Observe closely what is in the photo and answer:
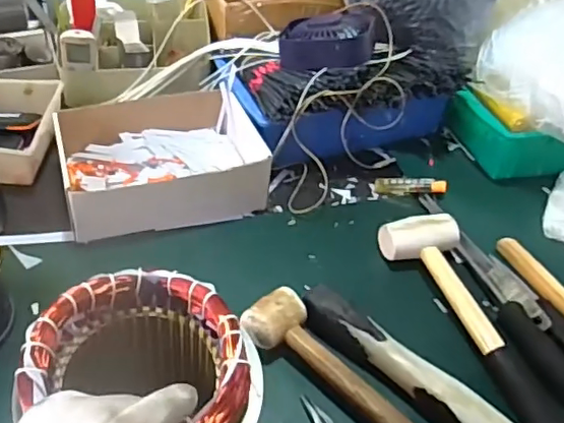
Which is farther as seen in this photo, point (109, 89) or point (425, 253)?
point (109, 89)

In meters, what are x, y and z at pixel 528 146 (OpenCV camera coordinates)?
(0.321, -0.086, 0.800)

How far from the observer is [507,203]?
2.585ft

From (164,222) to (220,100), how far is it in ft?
0.728

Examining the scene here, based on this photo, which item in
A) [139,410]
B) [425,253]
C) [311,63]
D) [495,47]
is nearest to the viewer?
[139,410]

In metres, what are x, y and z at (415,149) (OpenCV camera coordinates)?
(0.186, -0.088, 0.848)

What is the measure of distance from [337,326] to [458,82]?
401 mm

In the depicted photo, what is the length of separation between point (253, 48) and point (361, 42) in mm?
163

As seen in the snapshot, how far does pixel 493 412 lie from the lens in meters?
0.507

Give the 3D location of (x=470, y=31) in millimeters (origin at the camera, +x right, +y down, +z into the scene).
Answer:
(257, -251, 831)

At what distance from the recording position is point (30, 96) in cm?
80.2

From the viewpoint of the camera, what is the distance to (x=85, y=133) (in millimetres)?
759

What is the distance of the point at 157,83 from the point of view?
85.0 centimetres

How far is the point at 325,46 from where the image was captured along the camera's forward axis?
74.1 cm

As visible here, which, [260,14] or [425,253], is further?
[260,14]

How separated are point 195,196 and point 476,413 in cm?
36.2

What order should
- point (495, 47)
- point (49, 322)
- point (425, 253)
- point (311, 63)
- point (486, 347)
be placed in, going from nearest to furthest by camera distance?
point (49, 322)
point (486, 347)
point (425, 253)
point (311, 63)
point (495, 47)

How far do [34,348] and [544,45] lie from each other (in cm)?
71.5

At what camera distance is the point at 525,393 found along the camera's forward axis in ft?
1.824

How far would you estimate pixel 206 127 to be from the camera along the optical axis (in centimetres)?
82.2

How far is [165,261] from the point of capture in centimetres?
65.4

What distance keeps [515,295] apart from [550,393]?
103mm

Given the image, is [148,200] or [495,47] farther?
[495,47]
